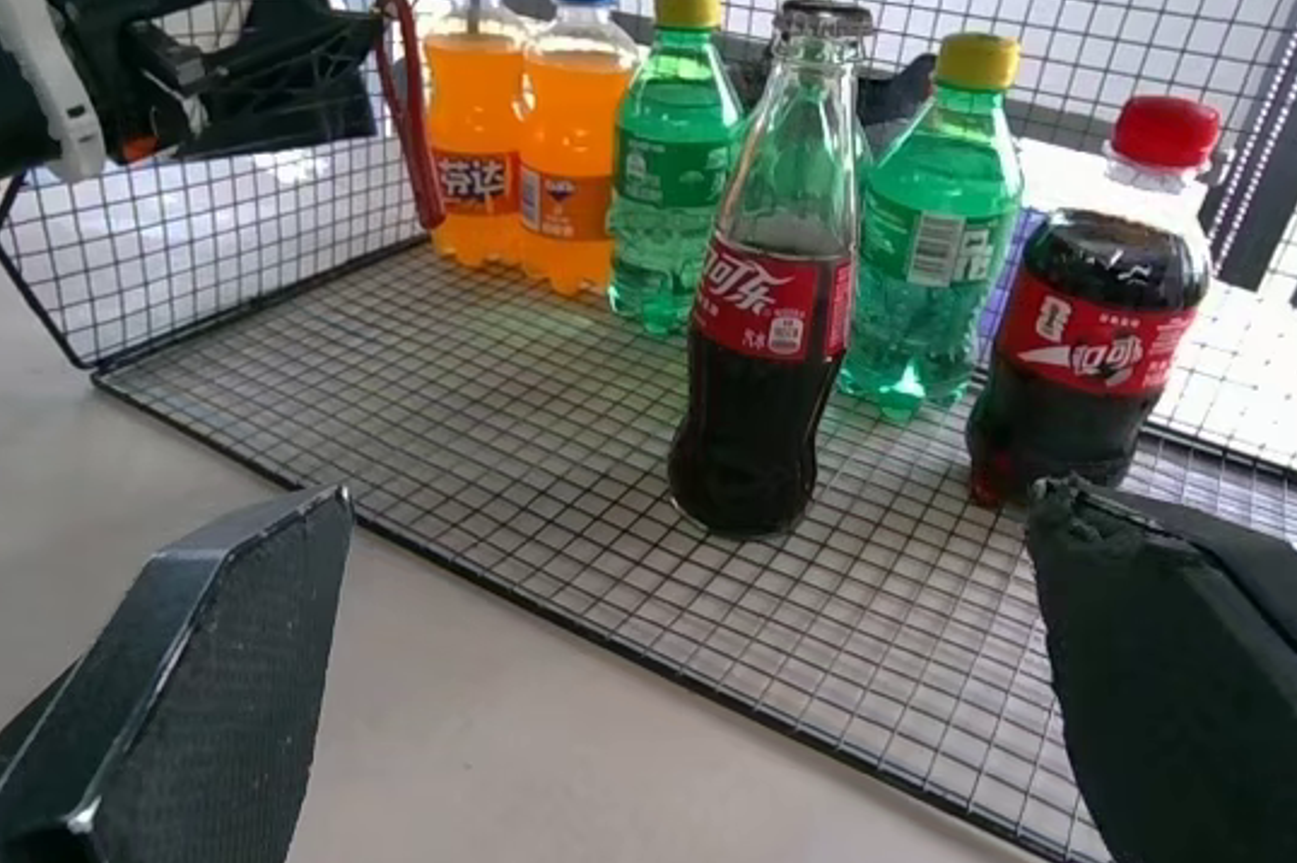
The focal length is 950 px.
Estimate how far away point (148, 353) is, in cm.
42.5
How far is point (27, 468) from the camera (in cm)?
35.3
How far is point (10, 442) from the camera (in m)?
0.37
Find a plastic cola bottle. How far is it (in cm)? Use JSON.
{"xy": [1093, 307], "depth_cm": 31.1}
